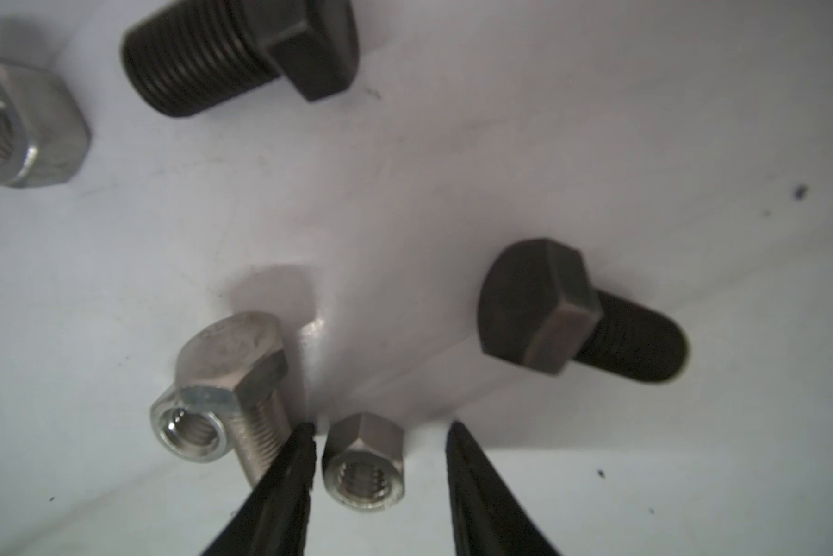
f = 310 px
Question: Which direction must the silver screw at pixel (238, 385) be moved, horizontally, to be centred in the photograph?
Answer: right

Question: Avoiding the silver screw at pixel (238, 385): gripper up or down in frame?
Answer: down

Question: Using the wrist camera's axes, express the position of the small silver nut at pixel (362, 463) relative to the silver screw at pixel (238, 385) as left/right, up/down and forward/back distances. Measure in millimetres. A rough figure will do.
Answer: right: 26 mm / down: 26 mm / forward: 18 mm

